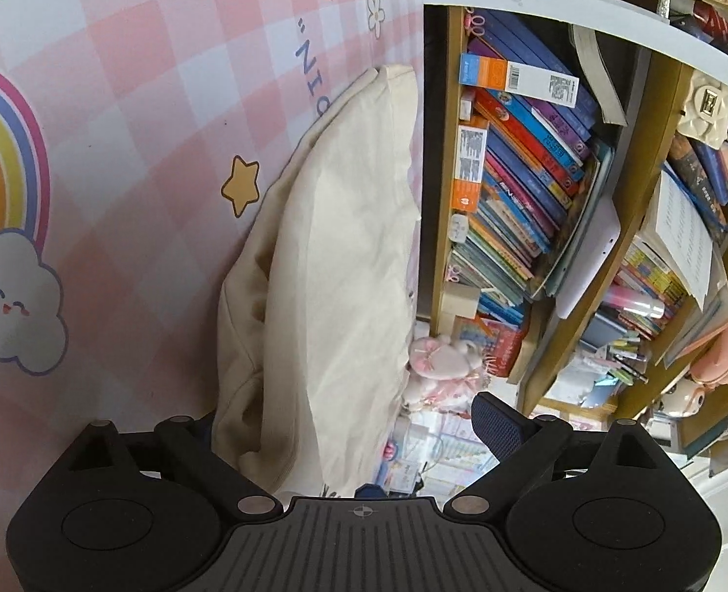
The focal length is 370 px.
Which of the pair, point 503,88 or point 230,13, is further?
point 503,88

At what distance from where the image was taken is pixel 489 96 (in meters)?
0.433

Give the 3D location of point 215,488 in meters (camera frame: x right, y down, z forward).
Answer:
(-0.032, 0.040, 0.065)

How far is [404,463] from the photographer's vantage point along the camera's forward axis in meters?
0.822

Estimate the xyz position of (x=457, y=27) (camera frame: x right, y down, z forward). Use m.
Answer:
(0.108, -0.314, 0.332)

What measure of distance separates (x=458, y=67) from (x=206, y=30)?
0.392 meters

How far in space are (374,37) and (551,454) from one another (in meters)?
0.231

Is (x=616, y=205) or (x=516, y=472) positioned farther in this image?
(x=616, y=205)

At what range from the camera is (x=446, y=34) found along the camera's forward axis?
356 mm

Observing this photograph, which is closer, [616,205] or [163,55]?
[163,55]

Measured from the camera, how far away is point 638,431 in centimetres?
7.1

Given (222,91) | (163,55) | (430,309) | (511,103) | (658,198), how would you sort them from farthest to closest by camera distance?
(430,309) → (511,103) → (658,198) → (222,91) → (163,55)

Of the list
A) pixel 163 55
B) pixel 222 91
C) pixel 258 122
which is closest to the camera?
pixel 163 55

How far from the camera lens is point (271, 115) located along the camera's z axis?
0.120 metres

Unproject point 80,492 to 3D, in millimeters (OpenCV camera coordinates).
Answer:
(-60, 40, 51)

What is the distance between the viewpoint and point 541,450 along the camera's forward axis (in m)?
0.073

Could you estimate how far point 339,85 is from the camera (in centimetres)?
16.2

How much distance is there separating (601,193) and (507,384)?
2.063 ft

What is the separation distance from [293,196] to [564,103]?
38.2 centimetres

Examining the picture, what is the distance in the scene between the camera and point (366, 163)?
22.4 cm

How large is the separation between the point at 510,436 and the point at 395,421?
749 mm

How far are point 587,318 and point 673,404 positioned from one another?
0.345 m

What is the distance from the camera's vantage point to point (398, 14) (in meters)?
0.216
